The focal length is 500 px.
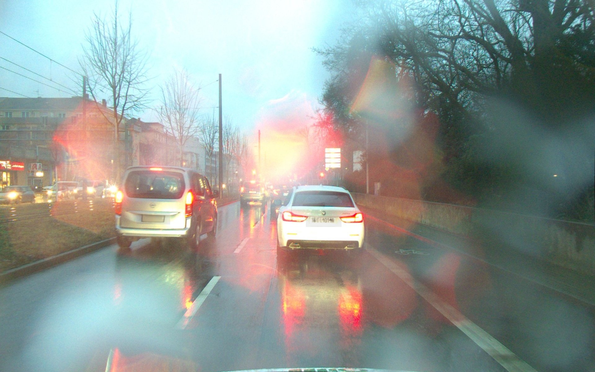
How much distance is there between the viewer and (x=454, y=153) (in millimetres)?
18745

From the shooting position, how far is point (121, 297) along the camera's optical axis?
10.1 m

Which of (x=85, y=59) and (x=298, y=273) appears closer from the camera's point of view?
(x=298, y=273)

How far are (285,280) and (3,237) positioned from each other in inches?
304

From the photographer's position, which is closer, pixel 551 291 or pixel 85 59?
pixel 551 291

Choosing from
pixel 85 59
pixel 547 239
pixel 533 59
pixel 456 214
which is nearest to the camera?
pixel 547 239

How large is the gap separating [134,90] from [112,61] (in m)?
1.08

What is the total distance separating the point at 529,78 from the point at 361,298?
7.34 meters

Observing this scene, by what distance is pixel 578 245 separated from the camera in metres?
8.44

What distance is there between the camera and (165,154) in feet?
33.9

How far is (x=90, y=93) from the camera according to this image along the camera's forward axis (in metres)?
16.6

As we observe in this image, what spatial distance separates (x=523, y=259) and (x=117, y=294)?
27.3 feet

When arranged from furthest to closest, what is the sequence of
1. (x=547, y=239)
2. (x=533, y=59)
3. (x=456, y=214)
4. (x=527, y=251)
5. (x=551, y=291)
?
(x=456, y=214), (x=533, y=59), (x=527, y=251), (x=547, y=239), (x=551, y=291)

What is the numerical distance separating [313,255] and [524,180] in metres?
6.51

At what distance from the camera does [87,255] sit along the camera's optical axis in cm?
1008

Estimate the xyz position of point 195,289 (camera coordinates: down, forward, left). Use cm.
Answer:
(208, 1025, 219)

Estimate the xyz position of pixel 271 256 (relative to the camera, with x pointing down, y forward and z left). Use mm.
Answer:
(1354, 9679, 601)

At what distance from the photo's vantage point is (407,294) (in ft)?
31.2

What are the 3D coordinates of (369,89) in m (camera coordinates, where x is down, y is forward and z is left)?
(-5.18, 29.09, -3.93)

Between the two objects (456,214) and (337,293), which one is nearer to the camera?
(337,293)

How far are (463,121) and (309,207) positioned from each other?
40.6 ft

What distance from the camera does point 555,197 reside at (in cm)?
1178

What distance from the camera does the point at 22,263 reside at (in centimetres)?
831
